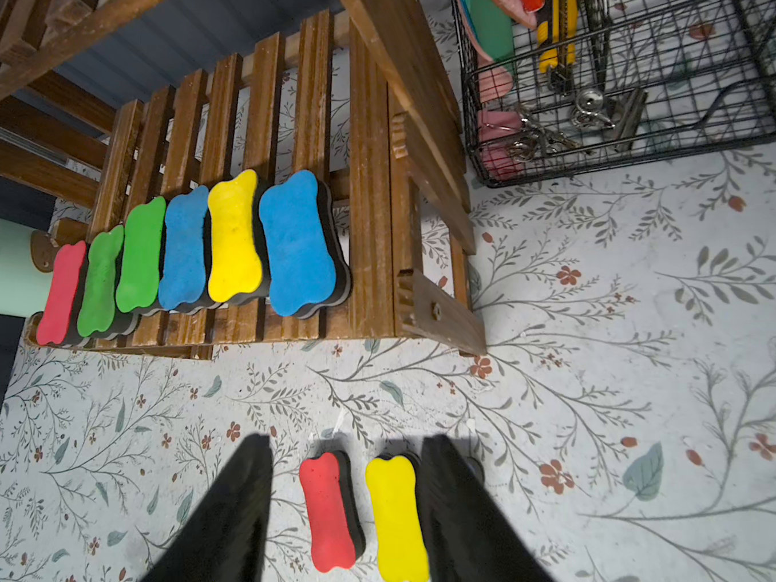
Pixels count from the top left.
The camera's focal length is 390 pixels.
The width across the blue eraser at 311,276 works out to 3.9 cm.
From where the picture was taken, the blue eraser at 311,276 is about 19.2 cm away.
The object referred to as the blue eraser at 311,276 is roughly 7.3 cm long.
